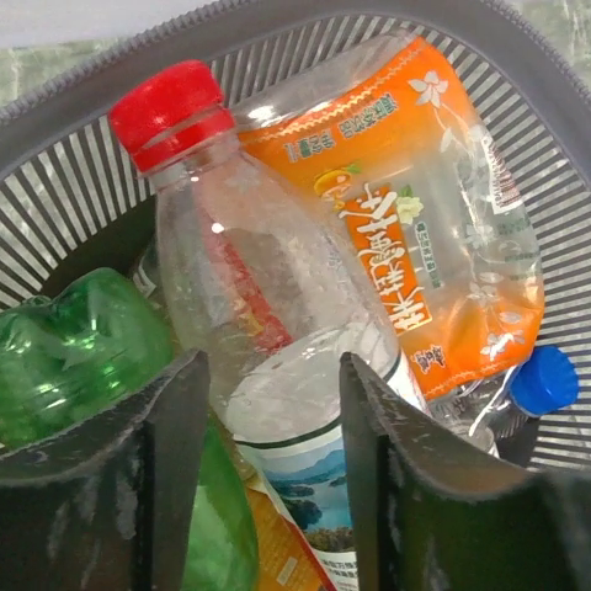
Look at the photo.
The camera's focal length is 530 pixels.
Prompt: Do we move right or left to line up with the green bottle seen at (60, 356)?
Response: Left.

